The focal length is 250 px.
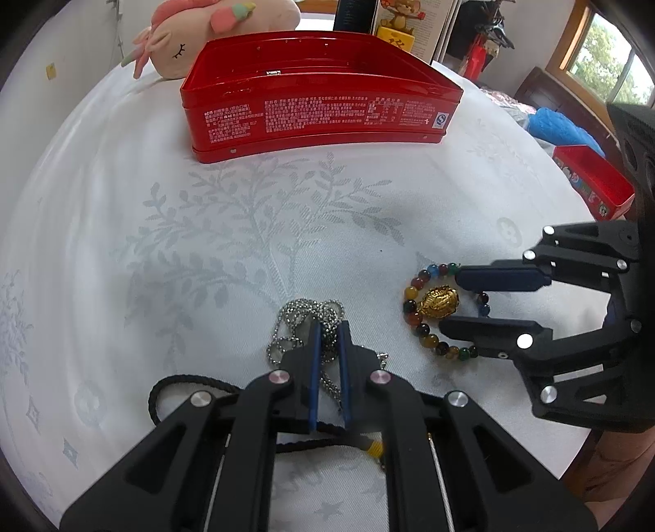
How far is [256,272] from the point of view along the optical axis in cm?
13.8

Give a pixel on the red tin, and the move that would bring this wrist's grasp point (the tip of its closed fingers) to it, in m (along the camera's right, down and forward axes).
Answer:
(319, 91), offset (-0.006, -0.164, 0.020)

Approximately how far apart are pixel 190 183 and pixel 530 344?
23.2cm

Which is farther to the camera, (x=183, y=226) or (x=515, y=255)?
(x=515, y=255)

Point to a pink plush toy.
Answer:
(213, 30)

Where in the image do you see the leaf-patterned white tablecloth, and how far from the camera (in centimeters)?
(163, 229), 14.4 centimeters

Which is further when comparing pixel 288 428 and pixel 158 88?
pixel 158 88

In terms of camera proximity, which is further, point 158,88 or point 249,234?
point 158,88

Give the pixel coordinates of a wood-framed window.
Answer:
(605,53)

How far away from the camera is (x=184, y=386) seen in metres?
0.10

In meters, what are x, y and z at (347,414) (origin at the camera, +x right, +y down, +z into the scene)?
(0.006, 0.046, 0.070)

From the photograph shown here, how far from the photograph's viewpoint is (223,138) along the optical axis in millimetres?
160

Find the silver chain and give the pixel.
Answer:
(304, 323)

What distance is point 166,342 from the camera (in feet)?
0.37

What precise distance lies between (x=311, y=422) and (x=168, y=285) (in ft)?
0.38

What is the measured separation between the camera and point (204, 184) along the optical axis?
164 millimetres

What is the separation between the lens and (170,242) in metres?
0.14

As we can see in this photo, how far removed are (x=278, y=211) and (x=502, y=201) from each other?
210mm

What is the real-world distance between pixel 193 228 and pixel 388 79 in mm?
181

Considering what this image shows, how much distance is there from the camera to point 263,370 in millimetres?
115

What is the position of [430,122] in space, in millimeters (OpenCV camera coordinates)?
(98, -142, 199)

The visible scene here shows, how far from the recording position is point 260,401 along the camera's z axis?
6.6 centimetres
